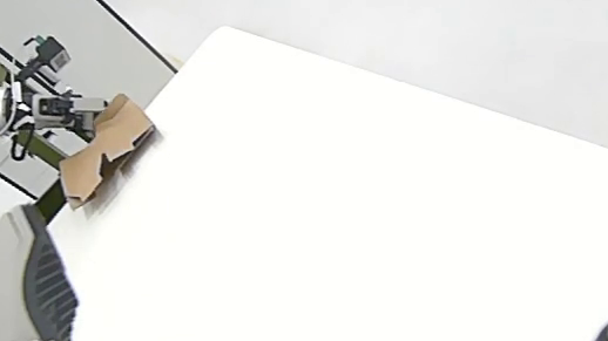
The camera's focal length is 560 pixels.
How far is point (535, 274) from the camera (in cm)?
30.1
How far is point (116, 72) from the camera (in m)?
1.620
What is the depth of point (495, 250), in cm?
32.7
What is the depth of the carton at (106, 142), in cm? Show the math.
Physical size ≈ 15.6 cm
Edge pixels: (63, 190), (139, 107)
Size in the image = √((139 - 63)² + (190 - 107)²) = 113 px
Depth = focal length · physical size / size in the image = 560 · 15.6 / 113 = 77.3 cm
